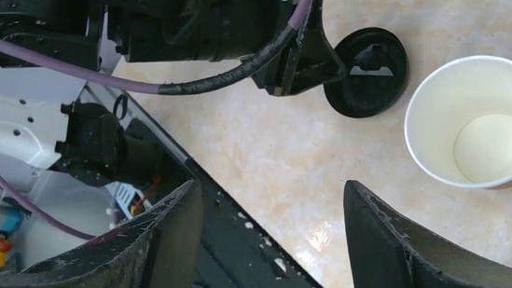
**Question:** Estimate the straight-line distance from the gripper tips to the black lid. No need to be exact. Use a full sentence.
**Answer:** The distance from the fingertips to the black lid is 11 inches.

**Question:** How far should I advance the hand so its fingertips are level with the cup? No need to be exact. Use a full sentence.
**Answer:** Counting only the direction the gripper points, the cup is ahead of the jaw tips by 6 inches.

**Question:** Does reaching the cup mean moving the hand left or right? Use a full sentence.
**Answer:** With respect to the fingers, the cup is located on the right.

